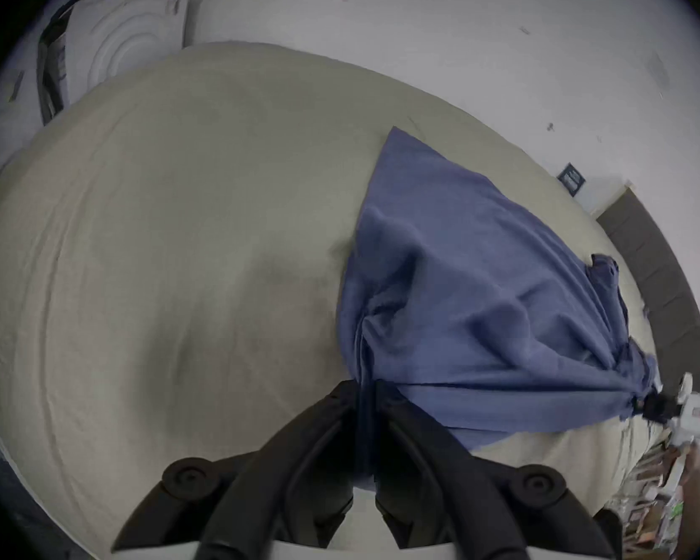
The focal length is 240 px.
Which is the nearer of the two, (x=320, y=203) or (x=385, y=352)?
(x=385, y=352)

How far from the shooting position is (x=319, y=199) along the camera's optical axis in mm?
169

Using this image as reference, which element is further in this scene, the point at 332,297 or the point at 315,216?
the point at 315,216

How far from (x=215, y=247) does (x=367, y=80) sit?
0.599 meters

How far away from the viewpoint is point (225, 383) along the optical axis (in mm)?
100

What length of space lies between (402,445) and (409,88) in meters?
0.849

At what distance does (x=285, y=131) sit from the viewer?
208mm

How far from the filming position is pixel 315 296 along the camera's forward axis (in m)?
0.133

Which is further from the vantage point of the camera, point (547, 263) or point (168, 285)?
point (547, 263)

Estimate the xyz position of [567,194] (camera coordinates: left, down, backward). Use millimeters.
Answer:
(-955, -395, -714)

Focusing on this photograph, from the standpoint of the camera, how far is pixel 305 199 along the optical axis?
0.541 feet

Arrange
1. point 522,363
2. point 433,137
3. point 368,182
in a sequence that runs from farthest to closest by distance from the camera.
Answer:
point 433,137, point 368,182, point 522,363

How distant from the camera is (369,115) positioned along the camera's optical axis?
0.291 meters

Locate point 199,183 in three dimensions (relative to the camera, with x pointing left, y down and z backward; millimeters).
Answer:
(113, -71, -146)

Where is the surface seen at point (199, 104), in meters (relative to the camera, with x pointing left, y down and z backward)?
(0.191, -0.217, -0.205)

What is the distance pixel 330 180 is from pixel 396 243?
0.076 meters

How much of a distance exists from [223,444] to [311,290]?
9.6 cm

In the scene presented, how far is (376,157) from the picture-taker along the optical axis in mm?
226

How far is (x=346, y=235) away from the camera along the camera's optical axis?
6.32 inches

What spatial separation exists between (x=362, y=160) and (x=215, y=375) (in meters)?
0.212

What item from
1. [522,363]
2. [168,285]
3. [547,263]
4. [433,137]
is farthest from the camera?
[433,137]

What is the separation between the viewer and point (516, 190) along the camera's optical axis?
345 mm

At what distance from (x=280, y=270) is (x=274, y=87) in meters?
0.331
